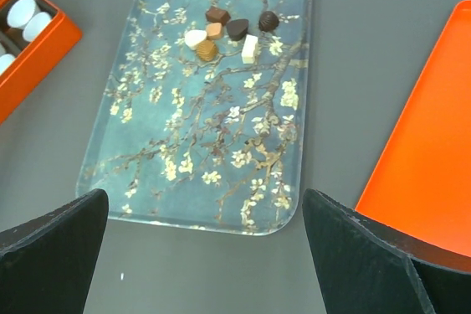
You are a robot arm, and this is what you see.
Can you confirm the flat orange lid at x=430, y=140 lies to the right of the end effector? yes
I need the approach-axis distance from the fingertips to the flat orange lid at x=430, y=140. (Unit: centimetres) I'd say 15.3 centimetres.
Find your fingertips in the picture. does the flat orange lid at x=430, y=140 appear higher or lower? The flat orange lid at x=430, y=140 is higher in the picture.
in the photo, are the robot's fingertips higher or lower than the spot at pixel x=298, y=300 The robot's fingertips are higher in the photo.
